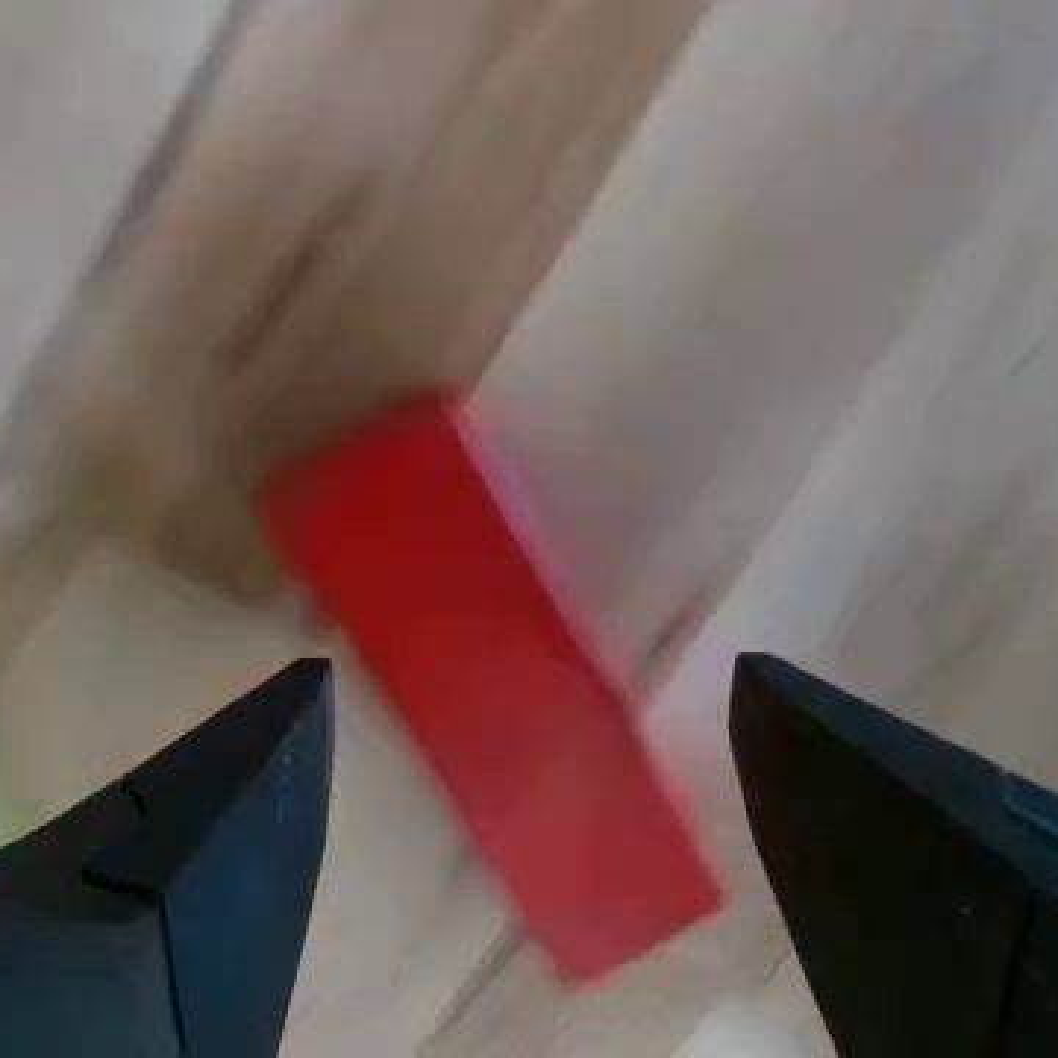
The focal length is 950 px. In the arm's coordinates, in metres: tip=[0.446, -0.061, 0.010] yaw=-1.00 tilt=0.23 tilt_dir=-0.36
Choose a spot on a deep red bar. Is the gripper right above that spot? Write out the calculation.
Deep red bar: pixel (386, 512)
Spot straight below the gripper: (533, 678)
Gap right in the picture ~ -0.017 m
Gap up in the picture ~ 0.020 m
Picture right, in the arm's axes = (cos(yaw), sin(yaw)) = (cos(-1.00), sin(-1.00)) = (0.540, -0.841)
Picture up, in the arm's axes = (-sin(yaw), cos(yaw)) = (0.841, 0.540)
Move = gap right * picture right + gap up * picture up = -0.017 * (0.540, -0.841) + 0.020 * (0.841, 0.540) = (0.008, 0.025) m
Target = tip + move = (0.446, -0.061) + (0.008, 0.025) = (0.454, -0.036) m
Distance to move = sqrt(0.008**2 + 0.025**2) = 0.026 m
Lined up (within 0.02 m)? 0.026 >= 0.02, so no
